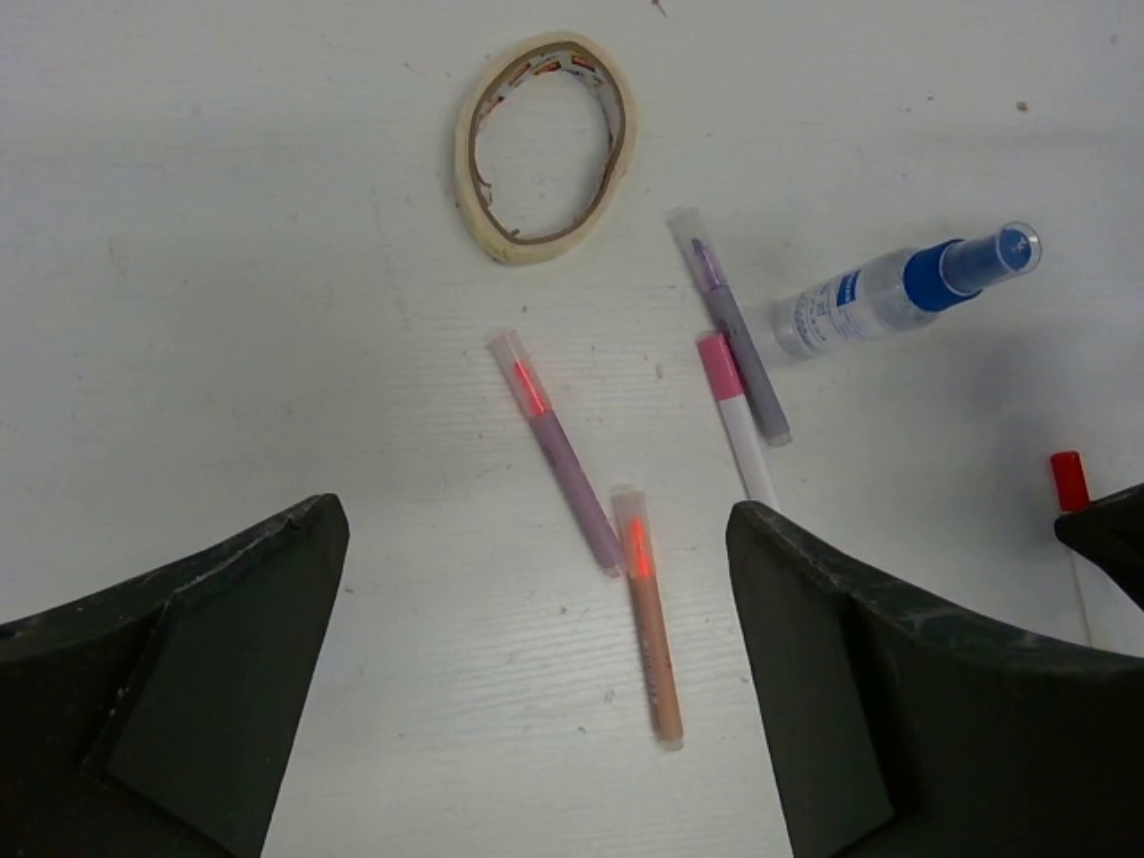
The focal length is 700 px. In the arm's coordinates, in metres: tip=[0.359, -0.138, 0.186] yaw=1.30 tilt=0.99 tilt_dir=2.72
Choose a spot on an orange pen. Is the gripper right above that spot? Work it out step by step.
Orange pen: pixel (630, 501)
Spot straight below the gripper: (470, 507)
Offset right in the picture ≈ 0.073 m
Offset up in the picture ≈ 0.003 m
Picture right, in the arm's axes = (cos(yaw), sin(yaw)) = (cos(1.30), sin(1.30)) = (0.267, 0.964)
Picture up, in the arm's axes = (-sin(yaw), cos(yaw)) = (-0.964, 0.267)
Move = offset right × picture right + offset up × picture up = 0.073 × (0.267, 0.964) + 0.003 × (-0.964, 0.267) = (0.017, 0.071) m
New position = tip + move = (0.359, -0.138) + (0.017, 0.071) = (0.376, -0.067) m
Length of the move = √(0.017² + 0.071²) = 0.073 m
Lined up (within 0.02 m)? 0.073 ≥ 0.02, so no
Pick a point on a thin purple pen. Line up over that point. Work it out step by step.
Thin purple pen: pixel (506, 347)
Spot straight below the gripper: (470, 507)
Offset right in the picture ≈ 0.015 m
Offset up in the picture ≈ 0.070 m
Picture right, in the arm's axes = (cos(yaw), sin(yaw)) = (cos(1.30), sin(1.30)) = (0.267, 0.964)
Picture up, in the arm's axes = (-sin(yaw), cos(yaw)) = (-0.964, 0.267)
Move = offset right × picture right + offset up × picture up = 0.015 × (0.267, 0.964) + 0.070 × (-0.964, 0.267) = (-0.063, 0.033) m
New position = tip + move = (0.359, -0.138) + (-0.063, 0.033) = (0.296, -0.105) m
Length of the move = √((-0.063)² + 0.033²) = 0.071 m
Lined up already (within 0.02 m)? 0.071 ≥ 0.02, so no
